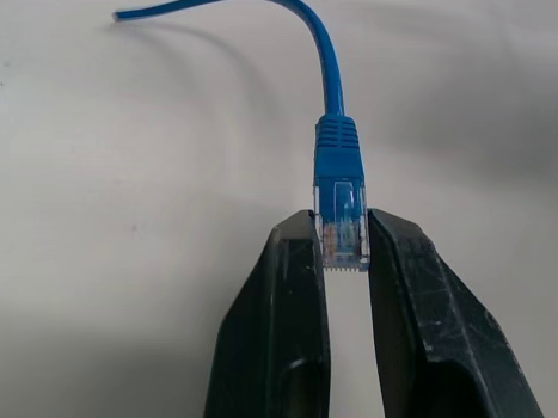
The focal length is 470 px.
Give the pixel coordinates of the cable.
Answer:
(319, 34)

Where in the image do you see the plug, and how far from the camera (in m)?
(343,227), 0.096 m

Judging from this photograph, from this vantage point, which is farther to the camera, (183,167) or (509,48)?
(509,48)

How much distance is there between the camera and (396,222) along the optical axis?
0.087 meters

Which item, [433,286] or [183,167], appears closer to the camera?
[433,286]

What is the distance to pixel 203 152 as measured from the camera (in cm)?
17.4

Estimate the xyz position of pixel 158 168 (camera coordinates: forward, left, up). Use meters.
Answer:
(0.167, 0.042, 0.014)

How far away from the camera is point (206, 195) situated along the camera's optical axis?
15.9 centimetres

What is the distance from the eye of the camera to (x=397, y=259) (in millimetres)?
75

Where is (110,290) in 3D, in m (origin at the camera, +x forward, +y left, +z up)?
(0.133, 0.047, -0.023)

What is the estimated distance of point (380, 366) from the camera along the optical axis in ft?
0.254

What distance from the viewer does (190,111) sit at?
18.9 cm

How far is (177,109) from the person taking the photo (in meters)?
0.190

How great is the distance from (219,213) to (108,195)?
38 mm

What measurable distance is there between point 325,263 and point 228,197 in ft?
0.240

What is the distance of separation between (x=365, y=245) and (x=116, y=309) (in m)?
0.073

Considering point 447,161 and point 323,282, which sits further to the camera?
point 447,161

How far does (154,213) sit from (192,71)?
0.271 ft

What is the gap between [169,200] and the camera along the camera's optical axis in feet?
0.514
